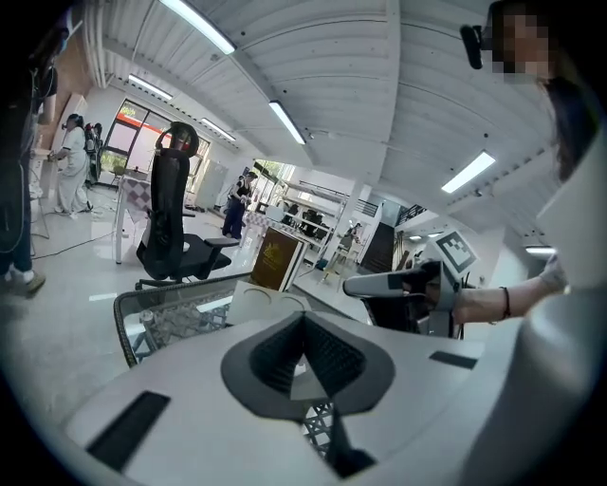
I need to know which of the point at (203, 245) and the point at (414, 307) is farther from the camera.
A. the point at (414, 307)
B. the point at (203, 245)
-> B. the point at (203, 245)
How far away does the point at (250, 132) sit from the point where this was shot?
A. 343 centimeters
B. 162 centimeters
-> A. 343 centimeters
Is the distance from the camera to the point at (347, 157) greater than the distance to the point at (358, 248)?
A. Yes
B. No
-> B. No
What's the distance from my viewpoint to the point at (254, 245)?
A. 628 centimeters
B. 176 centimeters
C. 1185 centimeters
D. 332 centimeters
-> D. 332 centimeters
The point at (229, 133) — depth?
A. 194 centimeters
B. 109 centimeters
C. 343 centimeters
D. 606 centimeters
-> C. 343 centimeters
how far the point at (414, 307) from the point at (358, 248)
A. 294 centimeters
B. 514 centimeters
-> B. 514 centimeters
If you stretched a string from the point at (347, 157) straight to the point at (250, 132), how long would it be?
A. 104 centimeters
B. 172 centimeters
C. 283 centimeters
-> C. 283 centimeters
